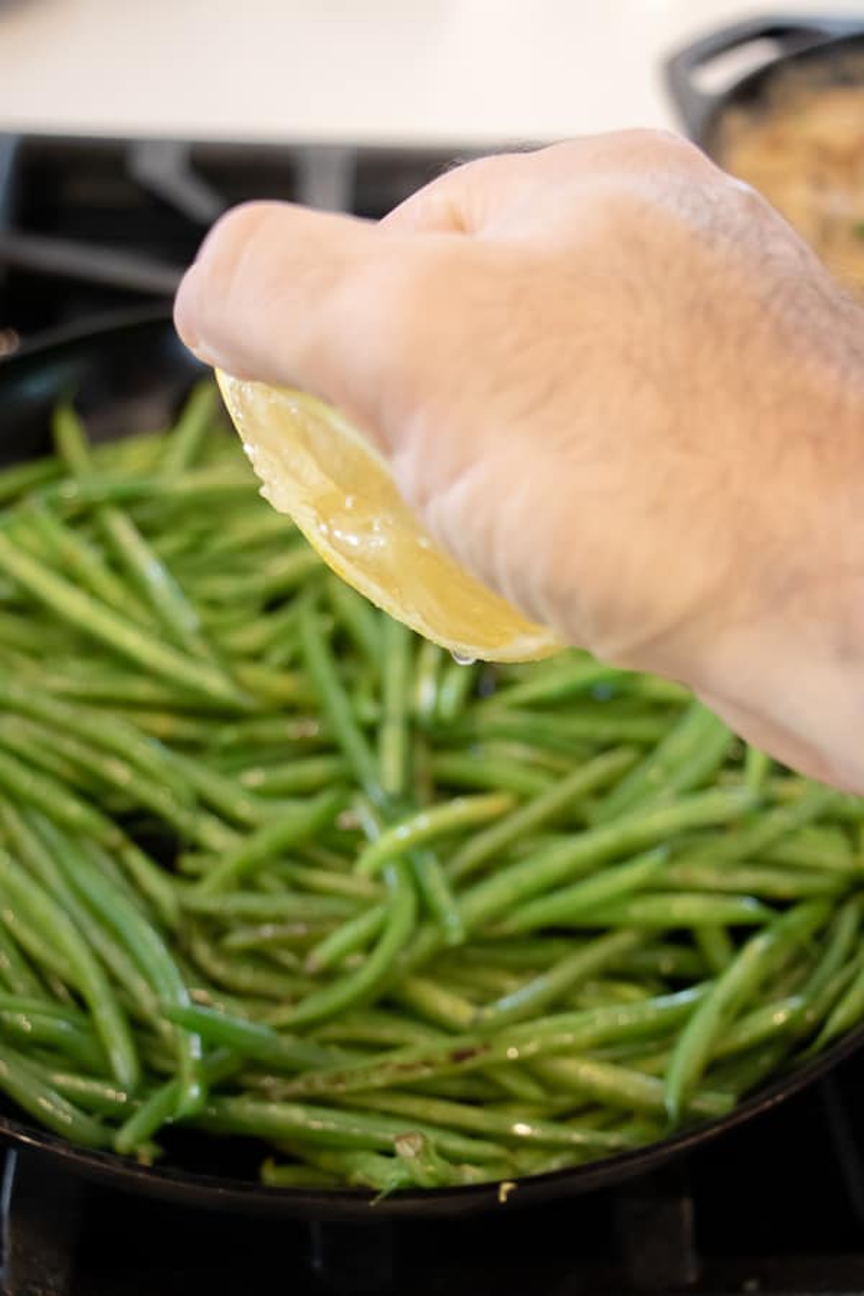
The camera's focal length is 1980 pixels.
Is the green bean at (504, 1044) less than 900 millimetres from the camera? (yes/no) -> Yes
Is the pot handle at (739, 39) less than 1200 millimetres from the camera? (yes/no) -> Yes
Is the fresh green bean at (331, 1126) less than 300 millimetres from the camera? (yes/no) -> No
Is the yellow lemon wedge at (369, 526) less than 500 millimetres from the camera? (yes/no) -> Yes
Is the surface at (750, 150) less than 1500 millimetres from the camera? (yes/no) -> Yes
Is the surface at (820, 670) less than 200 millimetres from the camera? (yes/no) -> No
